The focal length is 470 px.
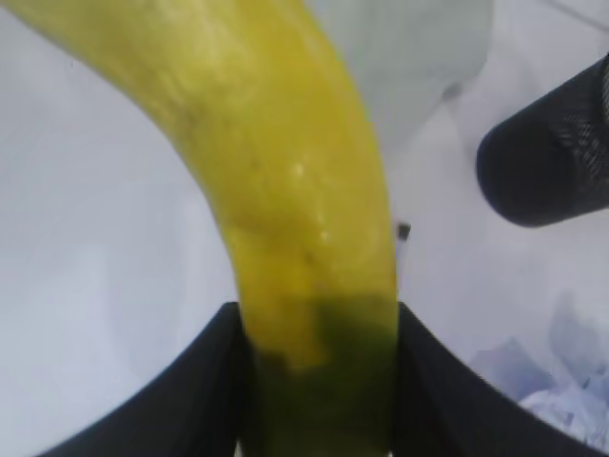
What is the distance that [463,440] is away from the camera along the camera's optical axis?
2.53 inches

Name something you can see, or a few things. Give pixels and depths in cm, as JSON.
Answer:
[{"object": "yellow banana", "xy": [296, 171], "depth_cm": 8.1}]

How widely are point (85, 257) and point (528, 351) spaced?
27.4 centimetres

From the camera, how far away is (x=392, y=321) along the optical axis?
94 millimetres

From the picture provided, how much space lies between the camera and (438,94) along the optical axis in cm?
32.9

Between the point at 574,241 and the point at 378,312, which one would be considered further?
the point at 574,241

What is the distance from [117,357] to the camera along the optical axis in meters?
0.240

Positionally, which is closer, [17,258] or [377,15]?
[17,258]

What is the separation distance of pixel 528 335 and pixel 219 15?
0.304 meters

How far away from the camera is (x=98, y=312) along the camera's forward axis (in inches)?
9.52

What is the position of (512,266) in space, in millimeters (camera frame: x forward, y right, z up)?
(316, 139, -36)

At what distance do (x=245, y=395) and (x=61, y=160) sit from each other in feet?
0.647

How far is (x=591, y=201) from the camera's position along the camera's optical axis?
0.929 ft

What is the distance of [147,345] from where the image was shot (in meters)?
0.245

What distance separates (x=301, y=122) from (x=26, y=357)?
219mm

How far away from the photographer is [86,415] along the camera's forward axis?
231 millimetres

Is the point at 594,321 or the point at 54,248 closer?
the point at 54,248

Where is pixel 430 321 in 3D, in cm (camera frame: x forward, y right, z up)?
(29.1, 7.8, -6.7)
